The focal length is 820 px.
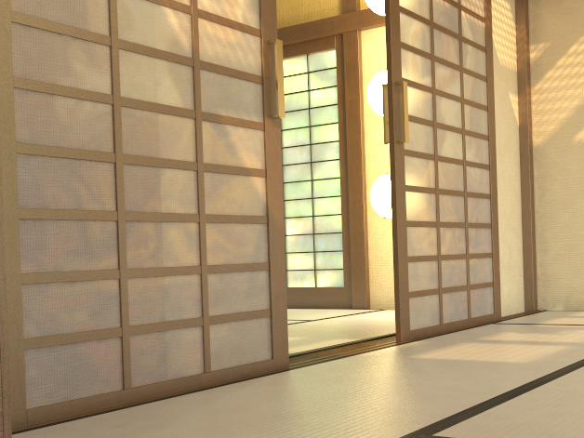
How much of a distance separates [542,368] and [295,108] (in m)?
4.46

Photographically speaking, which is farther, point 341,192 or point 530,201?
point 341,192

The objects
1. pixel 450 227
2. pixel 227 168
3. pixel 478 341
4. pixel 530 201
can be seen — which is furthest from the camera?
pixel 530 201

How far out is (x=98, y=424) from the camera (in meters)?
2.26

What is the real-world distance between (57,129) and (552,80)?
4219 millimetres

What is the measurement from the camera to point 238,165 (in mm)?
3098

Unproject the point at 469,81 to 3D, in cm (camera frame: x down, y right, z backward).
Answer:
(-81, 105, -487)

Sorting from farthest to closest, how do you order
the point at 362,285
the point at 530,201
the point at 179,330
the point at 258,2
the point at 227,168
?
the point at 362,285 > the point at 530,201 > the point at 258,2 > the point at 227,168 > the point at 179,330

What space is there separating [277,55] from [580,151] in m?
3.15

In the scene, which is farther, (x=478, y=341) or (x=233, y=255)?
(x=478, y=341)

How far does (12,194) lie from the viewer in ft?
7.53

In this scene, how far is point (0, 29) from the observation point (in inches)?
90.6

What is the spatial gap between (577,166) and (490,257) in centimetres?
115

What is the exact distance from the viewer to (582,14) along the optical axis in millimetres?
5649

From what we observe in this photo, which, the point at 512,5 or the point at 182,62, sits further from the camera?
the point at 512,5

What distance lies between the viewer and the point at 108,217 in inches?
101

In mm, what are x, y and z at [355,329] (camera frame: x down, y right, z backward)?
(647, 372, -4782)

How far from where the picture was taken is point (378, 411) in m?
2.27

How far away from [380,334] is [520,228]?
1794 millimetres

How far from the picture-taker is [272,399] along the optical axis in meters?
2.54

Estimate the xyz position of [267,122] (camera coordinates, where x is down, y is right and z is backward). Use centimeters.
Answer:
(-37, -9, -324)

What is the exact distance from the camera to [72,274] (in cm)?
244

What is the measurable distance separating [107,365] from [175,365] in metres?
0.29
